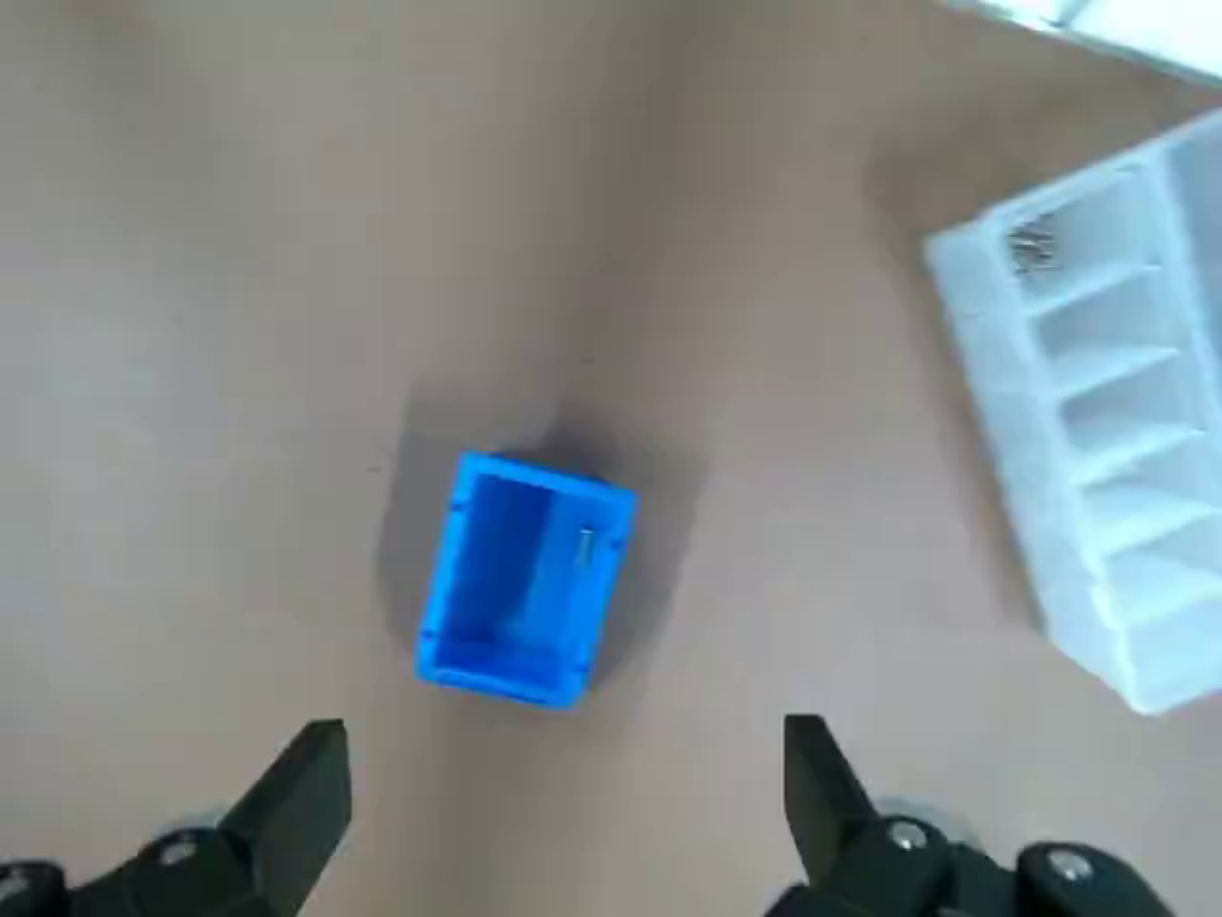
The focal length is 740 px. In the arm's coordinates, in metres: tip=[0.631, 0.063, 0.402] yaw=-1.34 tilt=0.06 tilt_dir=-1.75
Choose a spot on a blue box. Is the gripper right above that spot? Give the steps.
Blue box: at (522, 583)
Where the gripper would land: (573, 478)
Gap right in the picture ≈ -0.039 m
Gap up in the picture ≈ -0.092 m
Picture right, in the arm's axes = (cos(yaw), sin(yaw)) = (cos(-1.34), sin(-1.34)) = (0.229, -0.973)
Picture up, in the arm's axes = (-sin(yaw), cos(yaw)) = (0.973, 0.229)
Move = gap right × picture right + gap up × picture up = -0.039 × (0.229, -0.973) + (-0.092) × (0.973, 0.229) = (-0.098, 0.017) m
Target = tip + move = (0.631, 0.063) + (-0.098, 0.017) = (0.533, 0.080) m
Distance to move = √((-0.098)² + 0.017²) = 0.099 m
Lined up (within 0.02 m)? 0.099 ≥ 0.02, so no
